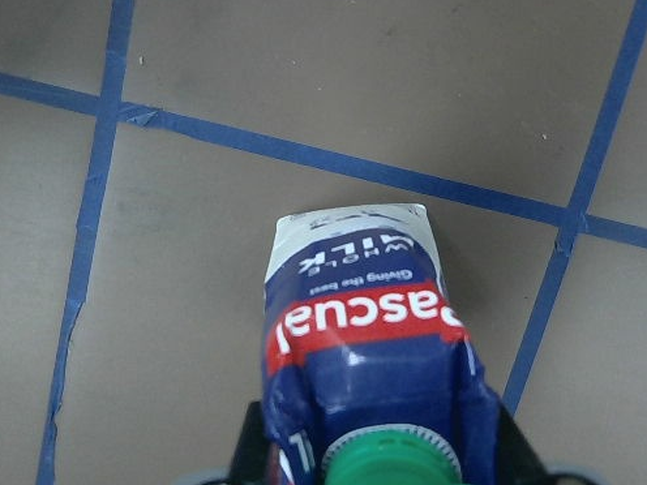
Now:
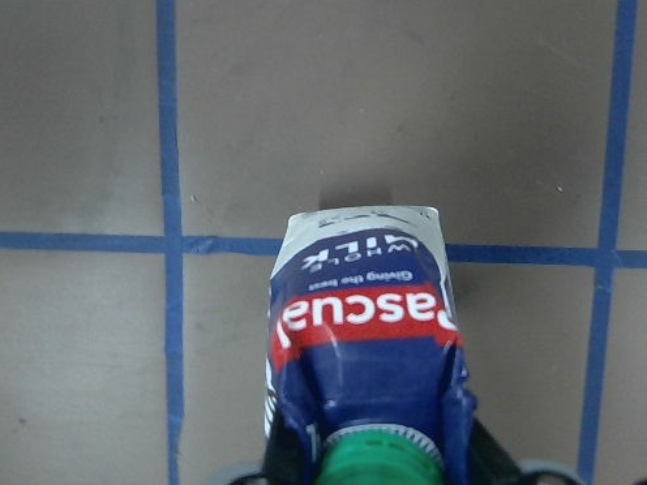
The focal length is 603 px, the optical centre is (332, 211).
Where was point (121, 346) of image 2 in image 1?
[28, 212]
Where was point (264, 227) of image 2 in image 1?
[216, 110]
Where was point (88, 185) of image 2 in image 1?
[20, 17]
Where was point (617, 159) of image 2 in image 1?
[610, 118]
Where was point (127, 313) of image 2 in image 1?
[40, 176]
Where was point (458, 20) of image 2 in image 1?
out of view
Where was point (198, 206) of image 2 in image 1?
[146, 70]
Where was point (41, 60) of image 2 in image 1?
out of view
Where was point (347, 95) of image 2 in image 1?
out of view
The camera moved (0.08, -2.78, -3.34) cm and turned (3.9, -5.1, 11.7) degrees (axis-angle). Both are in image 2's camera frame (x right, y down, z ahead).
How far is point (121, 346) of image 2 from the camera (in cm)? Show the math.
In image 1: (28, 212)
Lens distortion: small
Corrected for the turn = (28, 212) rotated by (-3.9, 5.1, -11.7) degrees = (101, 306)
Shift in y = 306 - 346 = -40 px
Pixels from centre = 306 - 211 = 95 px
Depth = (focal length * move down - pixels from centre * move ahead) / shift = (603 * (-2.78) - 95 * (-3.34)) / (-40) = (-1676.34 - (-317.3)) / (-40) = -1359.04 / (-40) = 34.0 cm
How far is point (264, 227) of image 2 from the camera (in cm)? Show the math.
In image 1: (216, 110)
Lens distortion: small
Corrected for the turn = (216, 110) rotated by (-3.9, 5.1, -11.7) degrees = (258, 172)
Shift in y = 172 - 227 = -55 px
Pixels from centre = 172 - 211 = -39 px
Depth = (focal length * move down - pixels from centre * move ahead) / shift = (603 * (-2.78) - (-39) * (-3.34)) / (-55) = (-1676.34 - 130.26) / (-55) = -1806.6 / (-55) = 32.8 cm
